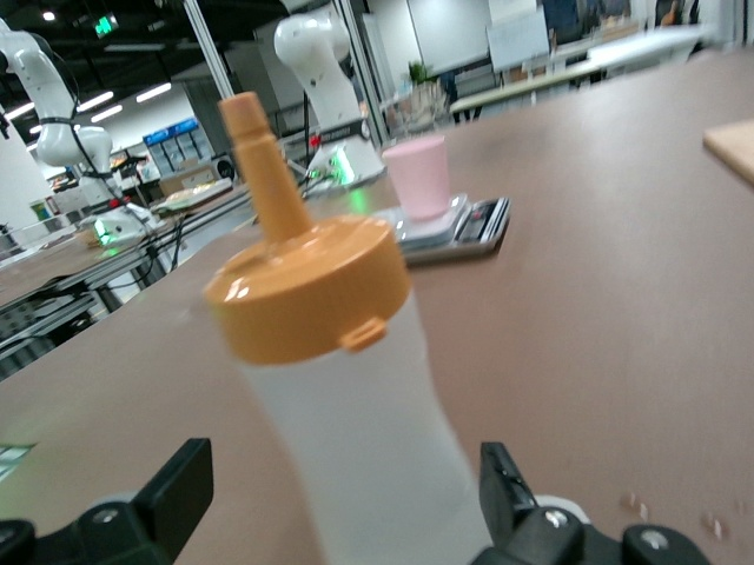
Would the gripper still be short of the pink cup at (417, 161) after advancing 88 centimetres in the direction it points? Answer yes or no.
No.
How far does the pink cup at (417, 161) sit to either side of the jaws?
Right: 5.7 centimetres.
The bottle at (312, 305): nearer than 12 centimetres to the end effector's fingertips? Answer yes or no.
Yes.
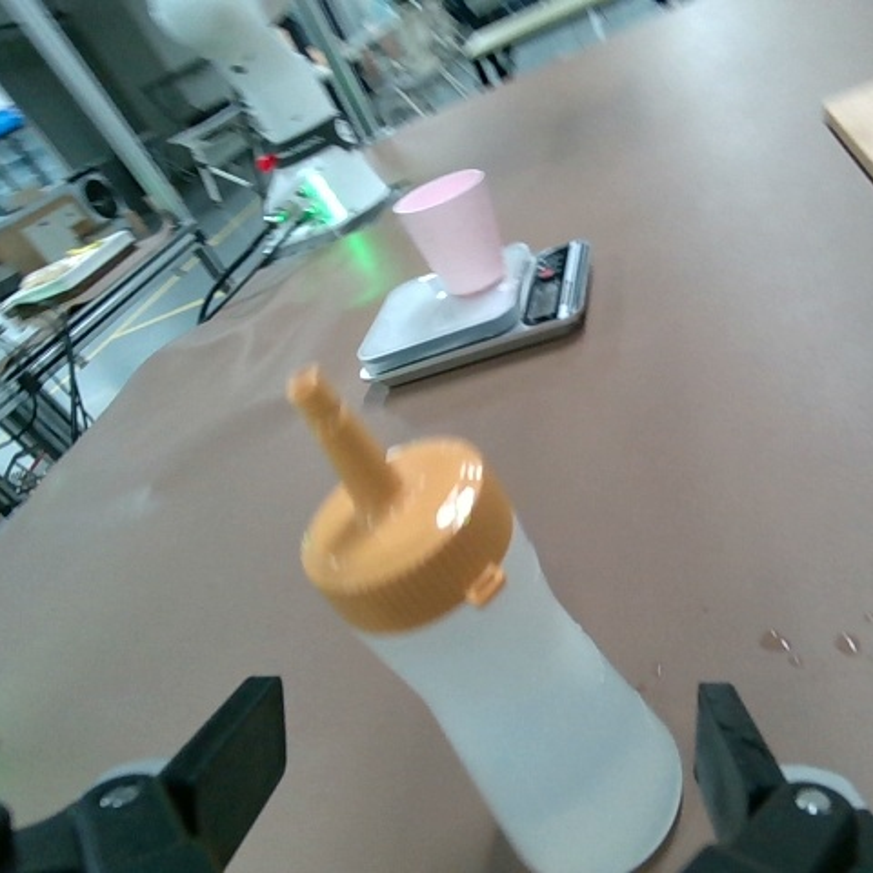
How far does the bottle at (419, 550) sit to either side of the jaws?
Left: 1.7 centimetres.
